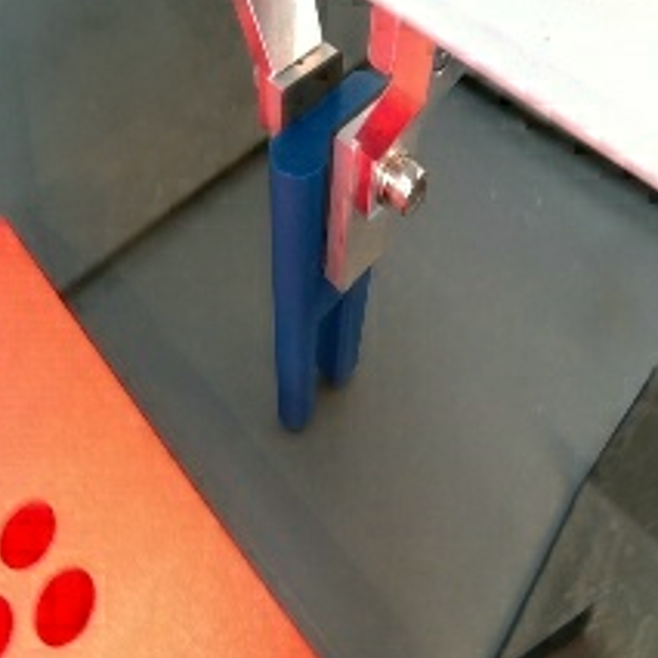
does the camera sit more than 240 millimetres from the point at (29, 270) no
How far does the point at (631, 387) lie from the point of view of this shot? Tell me briefly. The point at (631, 387) sits 221 millimetres from the camera.
The point at (29, 270) and the point at (369, 375): distance? Tell me briefly. The point at (29, 270) and the point at (369, 375) sit about 140 millimetres from each other.
